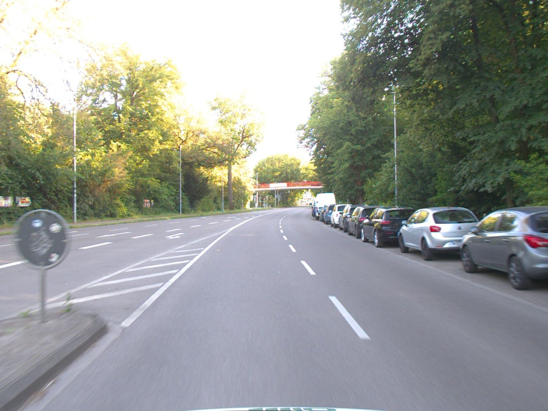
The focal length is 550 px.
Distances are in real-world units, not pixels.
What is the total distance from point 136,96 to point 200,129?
1184 cm

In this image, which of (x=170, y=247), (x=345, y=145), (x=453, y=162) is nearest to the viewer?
(x=170, y=247)

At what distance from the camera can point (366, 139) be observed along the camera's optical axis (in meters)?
58.2

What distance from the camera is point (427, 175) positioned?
33.7m

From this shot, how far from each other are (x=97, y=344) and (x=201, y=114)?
6815 cm

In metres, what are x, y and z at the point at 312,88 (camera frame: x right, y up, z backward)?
(4.18, 11.95, -59.45)

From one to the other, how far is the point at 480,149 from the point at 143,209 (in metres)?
41.4

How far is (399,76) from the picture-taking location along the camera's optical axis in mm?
22645

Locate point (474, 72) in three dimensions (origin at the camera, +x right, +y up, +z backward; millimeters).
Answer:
(8073, 5105, -22434)

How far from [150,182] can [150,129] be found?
5.45 meters

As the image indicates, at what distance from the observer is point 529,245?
10.2 m

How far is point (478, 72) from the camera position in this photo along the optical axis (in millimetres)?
22165

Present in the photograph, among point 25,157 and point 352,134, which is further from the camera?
point 352,134

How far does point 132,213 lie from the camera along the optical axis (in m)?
53.6

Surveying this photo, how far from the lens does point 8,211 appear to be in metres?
33.4

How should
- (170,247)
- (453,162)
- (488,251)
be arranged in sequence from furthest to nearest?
(453,162), (170,247), (488,251)

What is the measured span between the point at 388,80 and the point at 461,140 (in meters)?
6.54

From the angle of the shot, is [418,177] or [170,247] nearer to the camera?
[170,247]

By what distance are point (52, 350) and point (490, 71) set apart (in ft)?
68.8

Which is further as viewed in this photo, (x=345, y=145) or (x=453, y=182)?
(x=345, y=145)

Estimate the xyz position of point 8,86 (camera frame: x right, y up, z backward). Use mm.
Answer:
(-15687, 6701, -32294)

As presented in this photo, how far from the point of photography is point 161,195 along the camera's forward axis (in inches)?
2513

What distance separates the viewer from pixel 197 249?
19282 mm
